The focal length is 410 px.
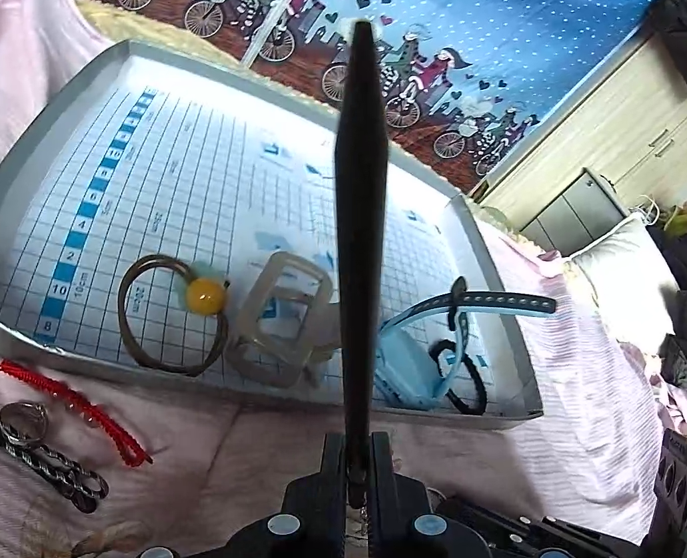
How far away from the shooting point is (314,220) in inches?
11.14

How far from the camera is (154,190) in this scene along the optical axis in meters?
0.210

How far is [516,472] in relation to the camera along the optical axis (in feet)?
0.805

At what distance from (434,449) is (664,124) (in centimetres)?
144.5

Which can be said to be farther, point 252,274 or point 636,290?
point 636,290

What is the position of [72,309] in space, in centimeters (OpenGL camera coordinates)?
(-11.6, -0.9, -14.8)

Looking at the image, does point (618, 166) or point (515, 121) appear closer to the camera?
point (515, 121)

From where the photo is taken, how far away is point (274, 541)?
65mm

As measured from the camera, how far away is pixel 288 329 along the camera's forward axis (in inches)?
8.13

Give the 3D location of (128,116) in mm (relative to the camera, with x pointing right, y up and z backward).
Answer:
(-142, 114, -233)

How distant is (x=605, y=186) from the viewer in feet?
3.572

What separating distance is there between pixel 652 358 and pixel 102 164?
95.3 centimetres

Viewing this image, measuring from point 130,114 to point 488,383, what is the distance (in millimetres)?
327

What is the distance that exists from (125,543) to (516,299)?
0.195m

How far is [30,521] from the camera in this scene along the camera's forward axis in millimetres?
85

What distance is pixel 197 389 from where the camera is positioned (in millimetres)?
144

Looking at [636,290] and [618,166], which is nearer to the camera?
[636,290]

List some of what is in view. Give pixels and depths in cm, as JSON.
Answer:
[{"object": "black stick", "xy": [361, 210], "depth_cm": 5.5}]
